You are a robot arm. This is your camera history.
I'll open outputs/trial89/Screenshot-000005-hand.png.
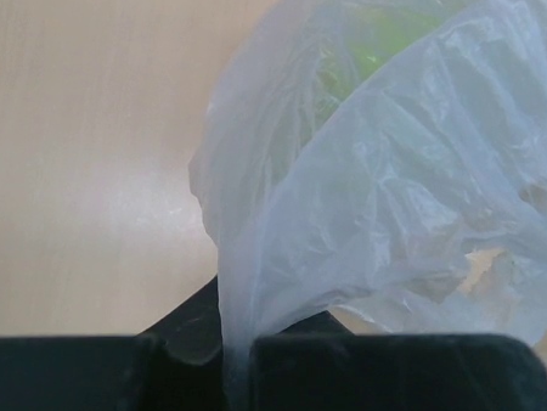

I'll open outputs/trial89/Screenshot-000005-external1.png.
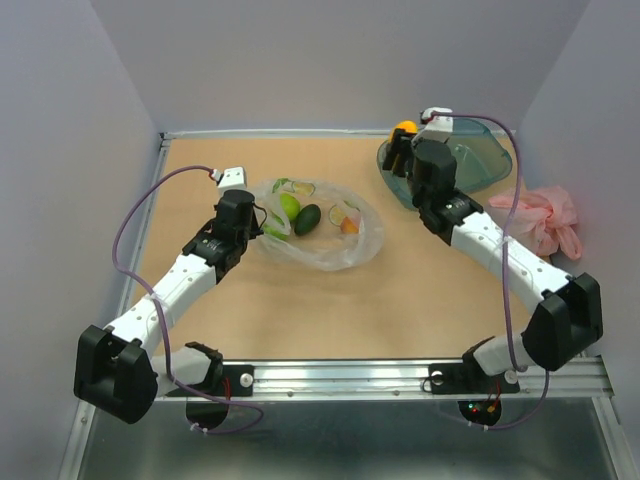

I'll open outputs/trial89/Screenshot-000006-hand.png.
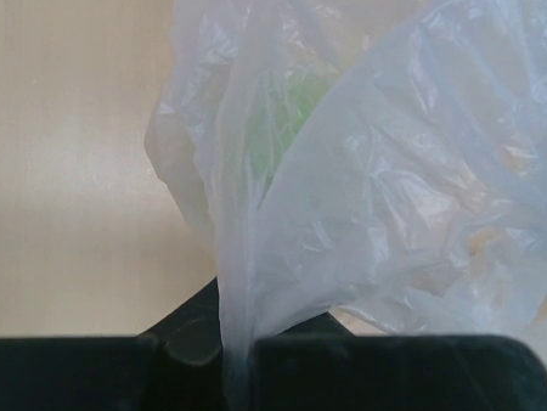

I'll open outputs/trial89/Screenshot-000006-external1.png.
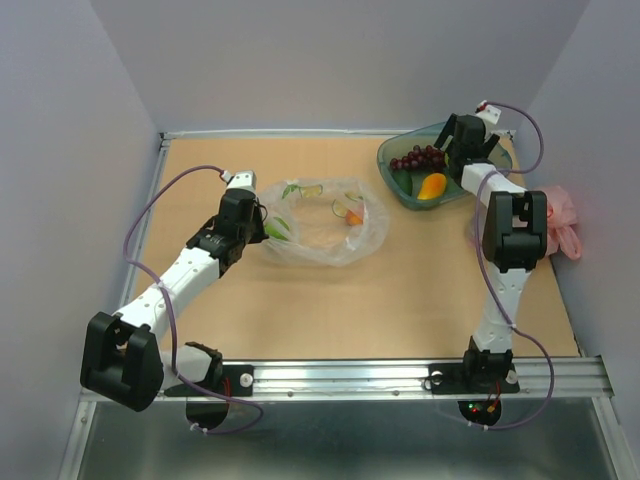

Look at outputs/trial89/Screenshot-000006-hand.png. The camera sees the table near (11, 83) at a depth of 25.4 cm.
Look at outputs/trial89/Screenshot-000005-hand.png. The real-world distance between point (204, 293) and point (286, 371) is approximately 6.7 cm.
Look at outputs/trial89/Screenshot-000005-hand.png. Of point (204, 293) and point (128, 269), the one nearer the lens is point (204, 293).
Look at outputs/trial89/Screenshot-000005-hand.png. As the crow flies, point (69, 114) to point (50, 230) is 7.3 cm.
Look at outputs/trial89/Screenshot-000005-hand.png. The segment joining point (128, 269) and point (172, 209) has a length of 4.5 cm.
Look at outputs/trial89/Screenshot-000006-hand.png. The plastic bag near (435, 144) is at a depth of 22.0 cm.
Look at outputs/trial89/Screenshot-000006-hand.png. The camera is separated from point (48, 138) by 25.6 cm.
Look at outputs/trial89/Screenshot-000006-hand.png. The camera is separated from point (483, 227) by 22.6 cm.
